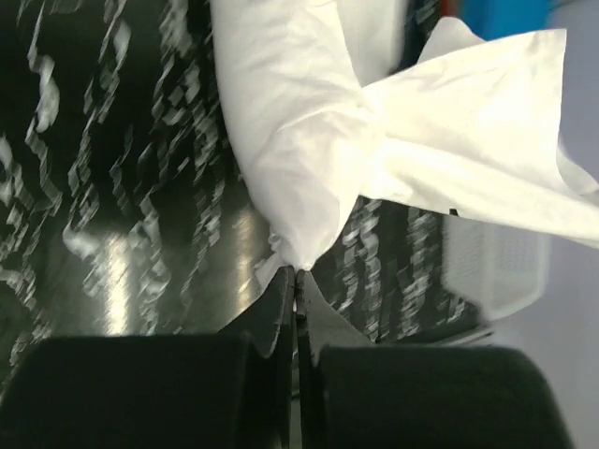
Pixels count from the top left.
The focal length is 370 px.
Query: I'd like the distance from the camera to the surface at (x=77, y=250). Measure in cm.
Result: From the viewpoint of this photo, the surface at (x=77, y=250) is 32.8 centimeters away.
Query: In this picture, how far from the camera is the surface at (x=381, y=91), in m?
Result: Along the camera's viewing axis, the surface at (x=381, y=91) is 0.273 meters out.
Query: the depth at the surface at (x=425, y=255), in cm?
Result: From the viewpoint of this photo, the surface at (x=425, y=255) is 68.2 centimeters away.
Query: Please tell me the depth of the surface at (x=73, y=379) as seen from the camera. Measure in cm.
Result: The distance from the camera to the surface at (x=73, y=379) is 3.2 centimeters.
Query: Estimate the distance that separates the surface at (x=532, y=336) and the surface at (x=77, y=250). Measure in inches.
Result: The surface at (x=77, y=250) lies at a distance from the surface at (x=532, y=336) of about 35.4 inches.
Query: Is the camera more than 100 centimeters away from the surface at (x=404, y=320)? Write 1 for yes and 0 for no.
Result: 0
